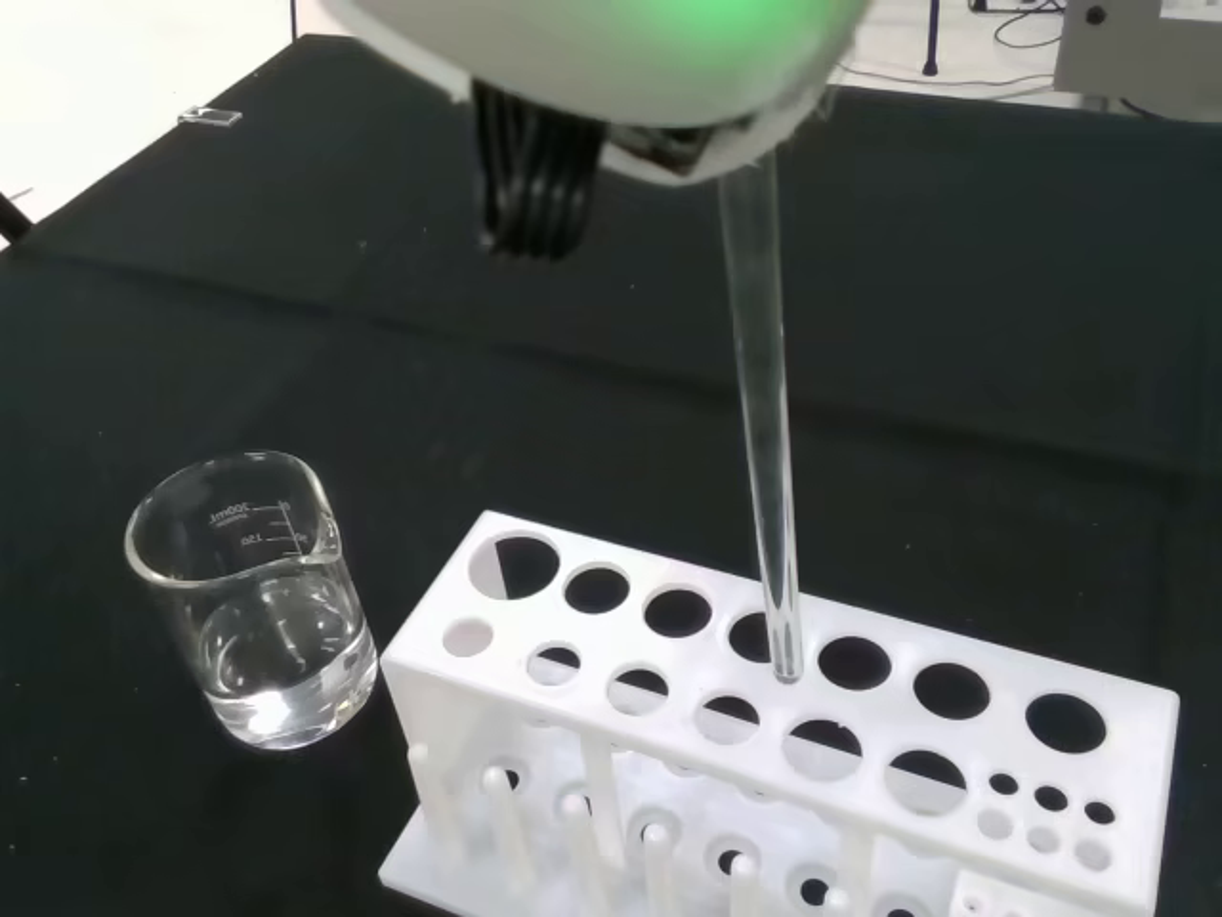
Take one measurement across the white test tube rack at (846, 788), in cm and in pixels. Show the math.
Physical size: about 23.5 cm
Opposite edges: (399, 713), (1174, 720)
Size in pixels = sqrt((1174 - 399)^2 + (720 - 713)^2) = 775 px
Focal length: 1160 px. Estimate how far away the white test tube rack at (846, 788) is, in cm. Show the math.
Distance = focal length * physical size / size in pixels = 1160 * 23.5 / 775 = 35.2 cm
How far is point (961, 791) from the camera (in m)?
0.411
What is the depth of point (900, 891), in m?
0.385
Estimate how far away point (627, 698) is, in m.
0.448
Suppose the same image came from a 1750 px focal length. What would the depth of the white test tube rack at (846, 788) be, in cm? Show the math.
Distance = focal length * physical size / size in pixels = 1750 * 23.5 / 775 = 53.1 cm
